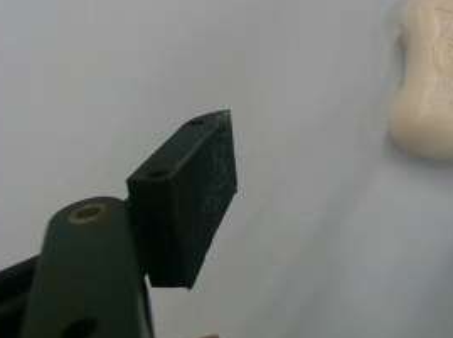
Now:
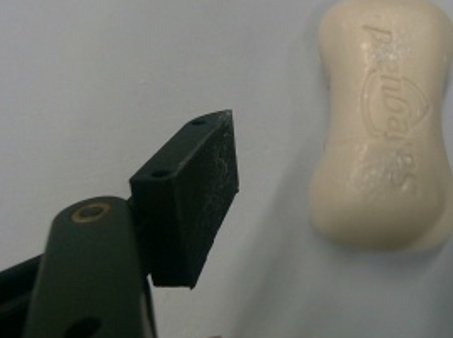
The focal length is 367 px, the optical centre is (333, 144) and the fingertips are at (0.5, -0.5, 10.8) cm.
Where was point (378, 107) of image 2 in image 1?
[444, 56]
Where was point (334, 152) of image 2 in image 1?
[411, 83]
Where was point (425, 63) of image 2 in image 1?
out of view
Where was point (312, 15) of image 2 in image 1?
[392, 8]
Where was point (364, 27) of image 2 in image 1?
[436, 8]
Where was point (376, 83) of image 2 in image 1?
[443, 41]
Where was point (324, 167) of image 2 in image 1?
[402, 93]
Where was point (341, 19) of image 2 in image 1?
[418, 3]
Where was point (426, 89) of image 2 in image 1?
out of view
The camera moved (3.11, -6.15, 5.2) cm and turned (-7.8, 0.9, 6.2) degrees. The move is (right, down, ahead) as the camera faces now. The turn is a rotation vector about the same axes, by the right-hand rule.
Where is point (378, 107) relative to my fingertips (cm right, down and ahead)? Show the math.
Match in image 1: (444, 56)
Lens distortion: small
With the camera's turn undone = (444, 56) rotated by (7.8, -0.9, -6.2) degrees = (429, -10)
Disparity in y = -10 - 107 = -117 px
Pixels from centre = -10 - 144 = -154 px
Depth = (focal length · move down - pixels from centre · move ahead) / disparity = (367 · (-6.15) - (-154) · 5.2) / (-117) = (-2257.05 - (-800.8)) / (-117) = -1456.25 / (-117) = 12.4 cm
Right of the camera = (x - centre x) · depth / focal length = (378 - 333) · 12.4 / 367 = 1.5 cm
Down from the camera = (y - centre y) · depth / focal length = (107 - 144) · 12.4 / 367 = -1.3 cm
Offset = (right, down, depth) - fingertips = (1.5, -1.3, 12.4) - (0.5, -0.5, 10.8) = (1.0, -0.8, 1.6) cm
Between the fingers? no
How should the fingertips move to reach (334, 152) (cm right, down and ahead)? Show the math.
Match in image 1: (411, 83)
Lens distortion: small
With the camera's turn undone = (411, 83) rotated by (7.8, -0.9, -6.2) degrees = (398, 22)
Disparity in y = 22 - 152 = -130 px
Pixels from centre = 22 - 144 = -122 px
Depth = (focal length · move down - pixels from centre · move ahead) / disparity = (367 · (-6.15) - (-122) · 5.2) / (-130) = (-2257.05 - (-634.4)) / (-130) = -1622.65 / (-130) = 12.5 cm
Right of the camera = (x - centre x) · depth / focal length = (334 - 333) · 12.5 / 367 = 0.0 cm
Down from the camera = (y - centre y) · depth / focal length = (152 - 144) · 12.5 / 367 = 0.3 cm
Offset = (right, down, depth) - fingertips = (0.0, 0.3, 12.5) - (0.5, -0.5, 10.8) = (-0.5, 0.8, 1.7) cm
Between the fingers? maybe
